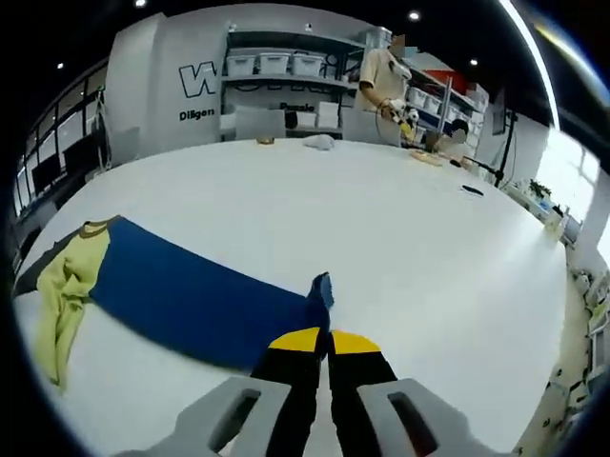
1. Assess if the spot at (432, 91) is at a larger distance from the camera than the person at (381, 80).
Yes
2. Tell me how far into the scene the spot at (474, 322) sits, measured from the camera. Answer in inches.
Close to 6.6 inches.
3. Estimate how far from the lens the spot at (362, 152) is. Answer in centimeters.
I'd estimate 77.7 centimeters.
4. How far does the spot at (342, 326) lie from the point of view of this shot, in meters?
Roughly 0.167 meters.
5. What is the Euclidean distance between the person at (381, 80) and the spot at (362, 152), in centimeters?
Looks like 69.3 centimeters.
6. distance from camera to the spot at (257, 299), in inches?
It's 7.1 inches away.
